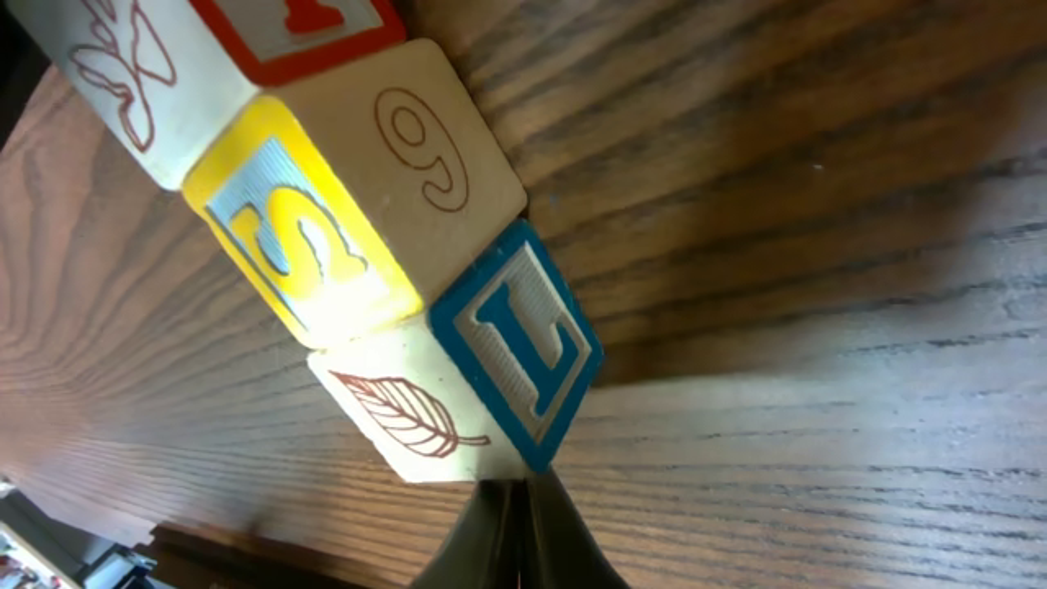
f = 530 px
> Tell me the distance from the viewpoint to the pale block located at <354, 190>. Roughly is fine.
2 inches
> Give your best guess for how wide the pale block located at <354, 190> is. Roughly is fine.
1 inch
